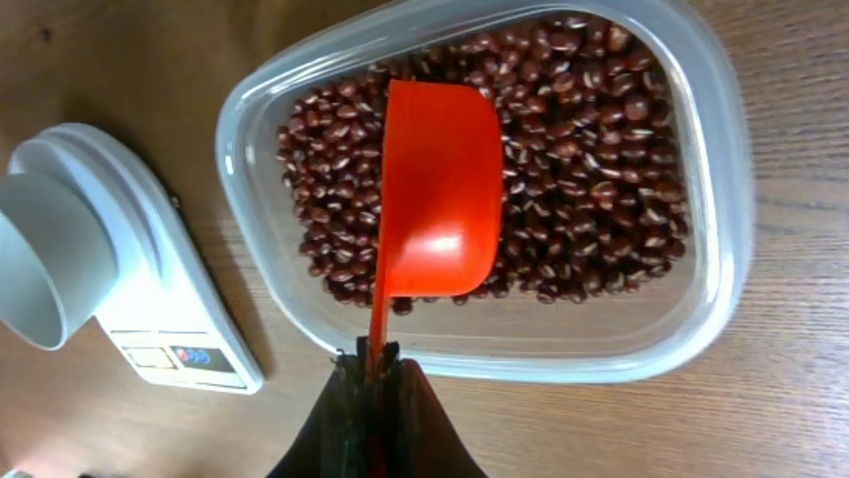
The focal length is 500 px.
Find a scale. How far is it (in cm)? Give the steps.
Pixel: (165, 321)
Edges: (54, 126), (211, 390)
Apparent size = √((211 - 54)² + (390 - 126)²) = 307 px
Physical size ≈ 22.2 cm
Distance from the camera = focal length × physical size / apparent size = 500 × 22.2 / 307 = 36.2 cm
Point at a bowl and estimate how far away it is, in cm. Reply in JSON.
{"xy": [617, 338], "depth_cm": 14.5}
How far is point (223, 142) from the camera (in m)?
0.180
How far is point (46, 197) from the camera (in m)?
0.298
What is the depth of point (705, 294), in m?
0.123
